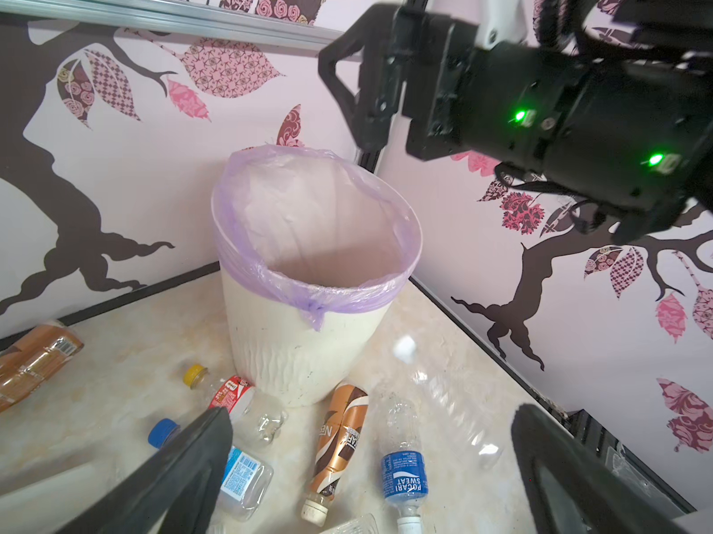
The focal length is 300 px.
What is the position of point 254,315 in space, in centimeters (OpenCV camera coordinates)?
(-11.3, 5.0, 34.1)

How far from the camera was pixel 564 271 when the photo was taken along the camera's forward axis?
1.875 ft

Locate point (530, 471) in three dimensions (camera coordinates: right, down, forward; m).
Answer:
(0.053, 0.058, 0.091)

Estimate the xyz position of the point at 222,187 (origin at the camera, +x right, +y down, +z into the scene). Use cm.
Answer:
(-14.4, -8.1, 32.6)

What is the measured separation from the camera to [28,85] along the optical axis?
1.141 ft

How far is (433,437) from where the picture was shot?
1.717 feet

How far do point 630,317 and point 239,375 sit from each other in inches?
27.13

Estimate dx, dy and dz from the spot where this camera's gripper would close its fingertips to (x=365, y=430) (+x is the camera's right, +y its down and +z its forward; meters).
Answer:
(0.013, 0.204, 0.408)

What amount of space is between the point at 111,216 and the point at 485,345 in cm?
81.3

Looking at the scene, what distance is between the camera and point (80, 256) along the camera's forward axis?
1.640 feet

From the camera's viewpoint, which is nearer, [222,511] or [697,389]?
[222,511]

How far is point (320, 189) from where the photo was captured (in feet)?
1.63

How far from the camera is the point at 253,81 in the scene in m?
0.51

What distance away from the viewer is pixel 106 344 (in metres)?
0.49

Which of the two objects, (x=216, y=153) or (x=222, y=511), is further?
(x=216, y=153)

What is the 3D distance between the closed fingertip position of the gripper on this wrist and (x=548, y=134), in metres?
0.15

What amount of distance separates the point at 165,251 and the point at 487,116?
2.043ft

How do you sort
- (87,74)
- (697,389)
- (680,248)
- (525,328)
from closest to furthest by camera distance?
(87,74) → (680,248) → (697,389) → (525,328)

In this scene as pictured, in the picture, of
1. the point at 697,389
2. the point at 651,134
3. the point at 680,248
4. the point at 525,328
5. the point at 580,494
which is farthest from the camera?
the point at 525,328

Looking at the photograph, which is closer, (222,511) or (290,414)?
(222,511)

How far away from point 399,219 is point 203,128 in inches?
14.30

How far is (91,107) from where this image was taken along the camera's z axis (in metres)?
0.40

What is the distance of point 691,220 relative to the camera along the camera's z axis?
0.42m

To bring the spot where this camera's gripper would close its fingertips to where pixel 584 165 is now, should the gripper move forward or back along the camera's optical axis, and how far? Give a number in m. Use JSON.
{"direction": "forward", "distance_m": 0.038}

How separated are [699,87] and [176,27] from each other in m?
0.48

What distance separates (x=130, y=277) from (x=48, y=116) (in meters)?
0.28

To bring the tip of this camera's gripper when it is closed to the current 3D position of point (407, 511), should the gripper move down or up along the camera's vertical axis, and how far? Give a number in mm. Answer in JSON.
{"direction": "down", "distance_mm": 260}
